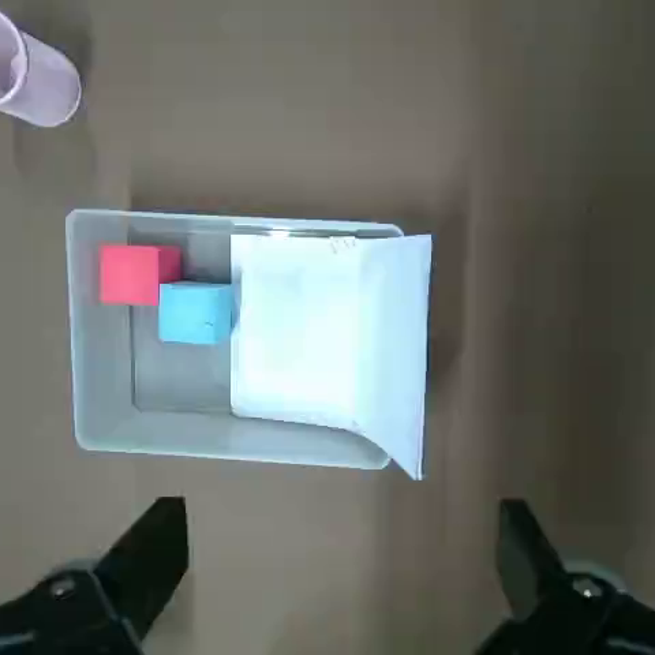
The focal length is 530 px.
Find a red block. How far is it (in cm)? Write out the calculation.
Pixel: (133, 272)
Edges: (100, 274), (180, 274)
Apparent size = 180 − 100 = 80 px
True size ≈ 8.0 cm
Depth = focal length × true size ÷ apparent size = 530 × 8.0 ÷ 80 = 53.0 cm
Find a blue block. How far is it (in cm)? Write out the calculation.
Pixel: (194, 307)
Edges: (158, 310), (229, 315)
Apparent size = √((229 − 158)² + (315 − 310)²) = 71 px
True size ≈ 7.1 cm
Depth = focal length × true size ÷ apparent size = 530 × 7.1 ÷ 71 = 53.0 cm
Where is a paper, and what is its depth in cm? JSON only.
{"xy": [330, 335], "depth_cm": 60.9}
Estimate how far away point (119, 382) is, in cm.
59.9
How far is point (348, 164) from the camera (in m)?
0.577
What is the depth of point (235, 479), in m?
0.643
